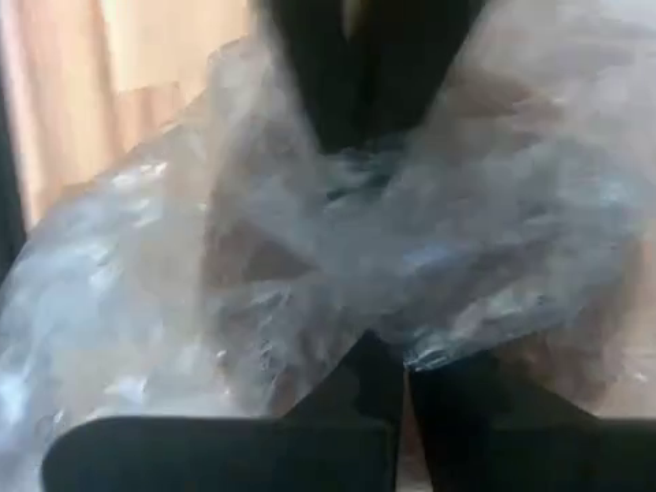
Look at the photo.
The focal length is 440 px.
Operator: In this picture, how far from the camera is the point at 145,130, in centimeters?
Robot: It's roughly 21 cm from the lens.
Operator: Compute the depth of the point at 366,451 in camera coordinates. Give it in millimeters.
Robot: About 34 mm.
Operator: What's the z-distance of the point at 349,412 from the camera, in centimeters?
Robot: Depth: 6 cm.
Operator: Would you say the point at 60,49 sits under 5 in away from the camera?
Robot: No.
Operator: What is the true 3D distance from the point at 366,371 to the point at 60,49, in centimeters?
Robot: Roughly 23 cm.
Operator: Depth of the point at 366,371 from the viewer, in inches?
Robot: 3 in from the camera.
